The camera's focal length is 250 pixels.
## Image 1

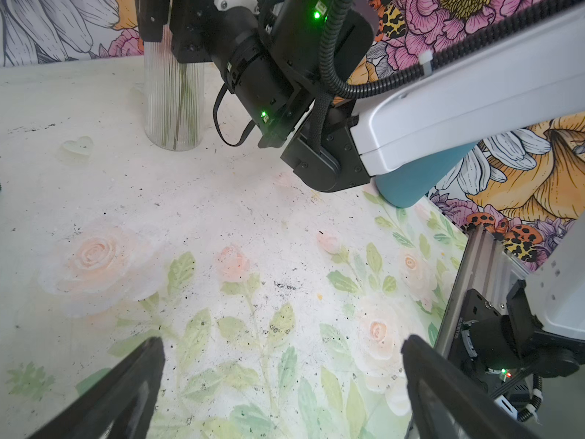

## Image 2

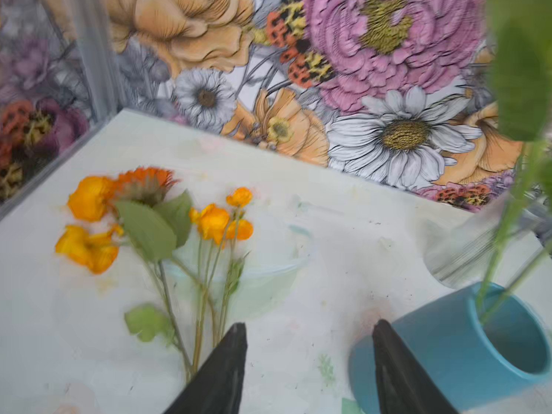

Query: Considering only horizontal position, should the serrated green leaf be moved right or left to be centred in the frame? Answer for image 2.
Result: Right.
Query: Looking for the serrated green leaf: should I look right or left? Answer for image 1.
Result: Left.
